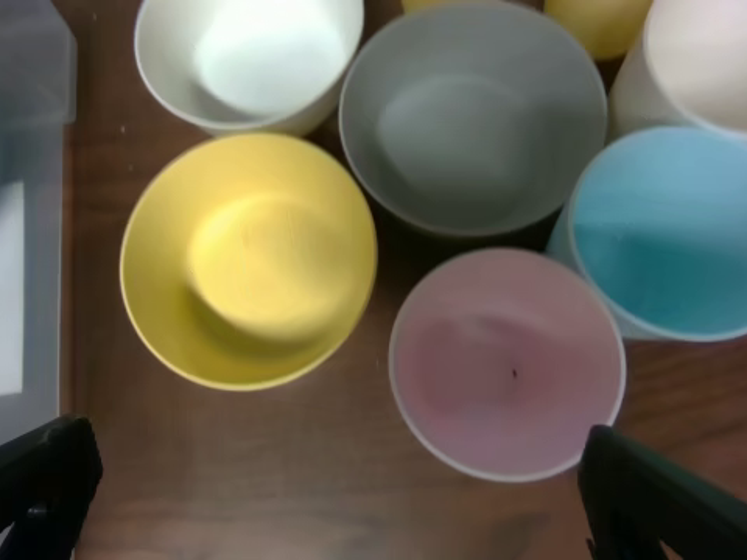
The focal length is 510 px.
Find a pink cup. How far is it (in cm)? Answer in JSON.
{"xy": [508, 358], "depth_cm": 24.3}
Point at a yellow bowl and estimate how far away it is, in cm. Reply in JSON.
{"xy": [251, 246], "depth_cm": 27.3}
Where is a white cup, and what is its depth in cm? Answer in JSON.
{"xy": [240, 59], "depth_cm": 30.1}
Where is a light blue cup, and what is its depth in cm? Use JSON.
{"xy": [687, 234], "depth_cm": 21.8}
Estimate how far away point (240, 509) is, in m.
0.246
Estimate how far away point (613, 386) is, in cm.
16.0
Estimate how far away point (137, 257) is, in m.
0.238
